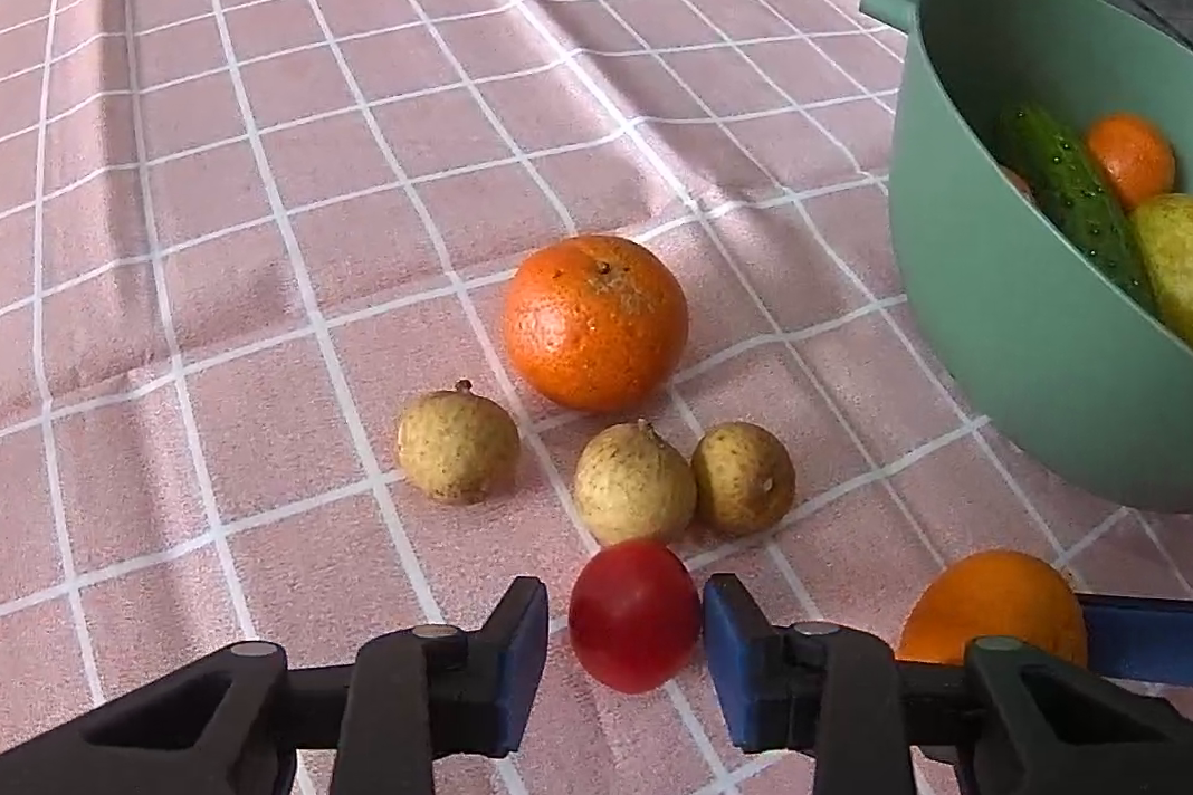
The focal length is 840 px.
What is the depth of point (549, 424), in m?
0.20
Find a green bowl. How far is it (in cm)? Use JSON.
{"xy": [1070, 370], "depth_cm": 17.0}
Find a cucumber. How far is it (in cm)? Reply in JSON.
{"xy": [1033, 143], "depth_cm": 24.3}
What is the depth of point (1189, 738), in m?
0.06
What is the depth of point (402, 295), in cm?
21.8
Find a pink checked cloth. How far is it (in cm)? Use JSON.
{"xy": [108, 238], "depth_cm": 21.0}
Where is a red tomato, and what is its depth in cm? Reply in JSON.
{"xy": [636, 616], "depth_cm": 15.2}
